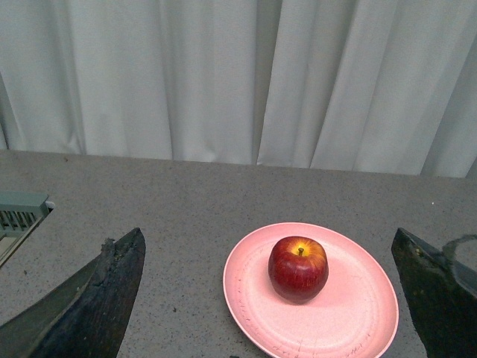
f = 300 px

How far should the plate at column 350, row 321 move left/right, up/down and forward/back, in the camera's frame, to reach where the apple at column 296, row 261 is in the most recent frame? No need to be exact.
7 cm left, 8 cm up and 1 cm back

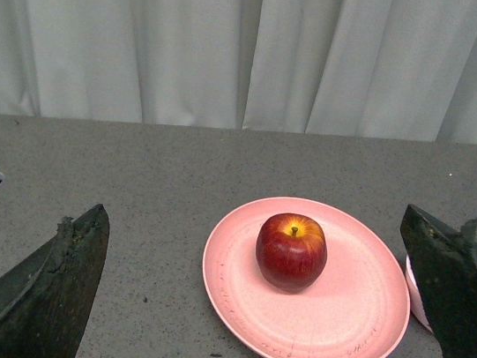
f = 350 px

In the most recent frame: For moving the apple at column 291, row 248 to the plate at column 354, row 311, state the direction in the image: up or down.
down

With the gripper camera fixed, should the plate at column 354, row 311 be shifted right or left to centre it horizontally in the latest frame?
left

